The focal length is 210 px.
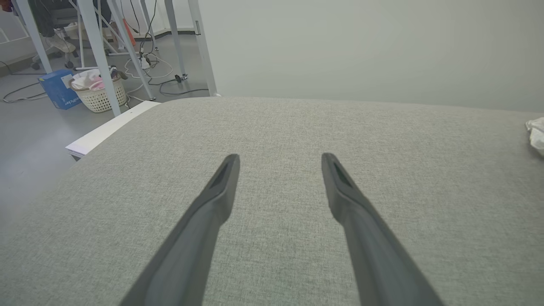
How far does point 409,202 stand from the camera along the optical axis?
18.6 centimetres

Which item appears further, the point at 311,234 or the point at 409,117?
the point at 409,117

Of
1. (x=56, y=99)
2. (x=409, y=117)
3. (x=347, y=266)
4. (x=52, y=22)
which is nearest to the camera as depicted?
(x=347, y=266)

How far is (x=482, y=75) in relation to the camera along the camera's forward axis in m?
0.477

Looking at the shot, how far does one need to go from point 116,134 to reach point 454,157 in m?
0.480

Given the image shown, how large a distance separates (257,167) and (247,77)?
0.457 metres

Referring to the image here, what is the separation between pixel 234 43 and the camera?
0.568m

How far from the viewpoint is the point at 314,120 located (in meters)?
0.307

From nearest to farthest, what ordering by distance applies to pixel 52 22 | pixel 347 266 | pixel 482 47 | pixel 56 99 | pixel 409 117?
1. pixel 347 266
2. pixel 409 117
3. pixel 482 47
4. pixel 56 99
5. pixel 52 22

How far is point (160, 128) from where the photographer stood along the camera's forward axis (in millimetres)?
322

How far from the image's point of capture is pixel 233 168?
0.092 meters

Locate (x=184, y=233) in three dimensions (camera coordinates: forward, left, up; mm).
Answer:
(63, 27, -27)

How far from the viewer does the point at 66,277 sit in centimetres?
15.5

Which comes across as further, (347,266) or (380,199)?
(380,199)

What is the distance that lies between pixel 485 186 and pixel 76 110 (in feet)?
5.632

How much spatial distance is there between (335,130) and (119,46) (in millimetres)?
2796

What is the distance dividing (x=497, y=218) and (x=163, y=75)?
1.829m

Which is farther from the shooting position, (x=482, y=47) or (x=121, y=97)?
(x=121, y=97)

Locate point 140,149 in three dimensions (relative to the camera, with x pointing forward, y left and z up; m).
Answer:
(0.279, 0.178, -0.005)

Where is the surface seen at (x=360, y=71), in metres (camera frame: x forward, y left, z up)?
(0.538, -0.232, 0.195)

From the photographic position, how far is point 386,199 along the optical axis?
191 millimetres

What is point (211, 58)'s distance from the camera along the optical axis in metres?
0.612

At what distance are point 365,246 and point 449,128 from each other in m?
0.309
